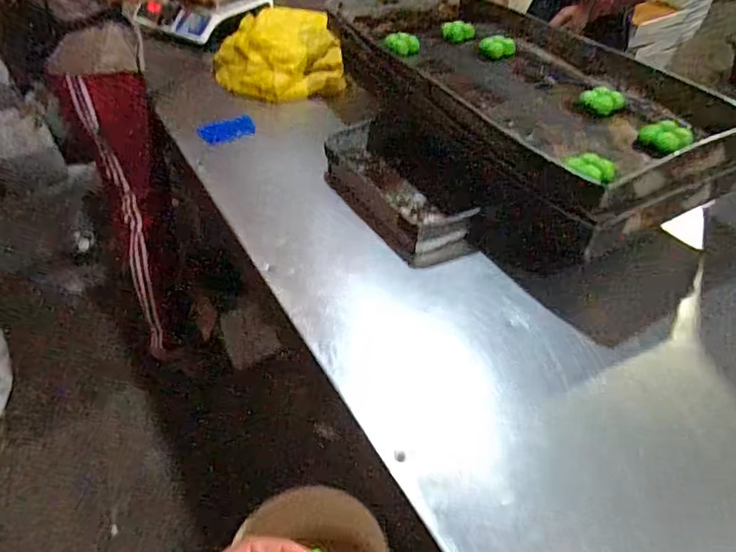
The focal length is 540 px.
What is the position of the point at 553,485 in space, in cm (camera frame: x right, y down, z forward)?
(22.1, 25.0, 63.8)

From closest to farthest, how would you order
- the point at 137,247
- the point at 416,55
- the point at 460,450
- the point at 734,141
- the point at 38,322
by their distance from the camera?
the point at 460,450 < the point at 734,141 < the point at 416,55 < the point at 137,247 < the point at 38,322

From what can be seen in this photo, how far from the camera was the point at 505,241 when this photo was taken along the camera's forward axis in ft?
2.948

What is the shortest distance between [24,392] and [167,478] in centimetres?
59.6

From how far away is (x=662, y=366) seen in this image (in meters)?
0.763

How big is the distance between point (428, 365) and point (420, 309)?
10.6 centimetres

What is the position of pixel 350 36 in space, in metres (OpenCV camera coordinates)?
(-0.044, -0.587, 1.310)

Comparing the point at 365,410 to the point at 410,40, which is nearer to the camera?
the point at 365,410

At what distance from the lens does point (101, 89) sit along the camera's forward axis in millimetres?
1407

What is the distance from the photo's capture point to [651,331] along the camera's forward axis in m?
0.811

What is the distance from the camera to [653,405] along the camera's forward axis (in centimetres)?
71.8

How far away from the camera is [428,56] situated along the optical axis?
4.112 feet

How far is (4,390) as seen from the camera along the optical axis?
5.892ft

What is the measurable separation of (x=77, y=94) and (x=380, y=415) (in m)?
1.212

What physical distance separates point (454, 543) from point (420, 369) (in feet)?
0.810

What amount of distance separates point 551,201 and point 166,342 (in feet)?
4.241

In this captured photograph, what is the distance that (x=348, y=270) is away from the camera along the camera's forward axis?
0.915m

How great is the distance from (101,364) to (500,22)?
1652 mm

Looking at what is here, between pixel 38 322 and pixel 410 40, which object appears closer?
pixel 410 40

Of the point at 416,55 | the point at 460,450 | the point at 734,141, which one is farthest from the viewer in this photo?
the point at 416,55

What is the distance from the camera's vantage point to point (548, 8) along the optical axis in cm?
161.6

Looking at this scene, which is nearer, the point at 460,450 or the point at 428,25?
the point at 460,450

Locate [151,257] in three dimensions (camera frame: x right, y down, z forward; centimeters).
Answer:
(-65.0, -5.5, 161.2)
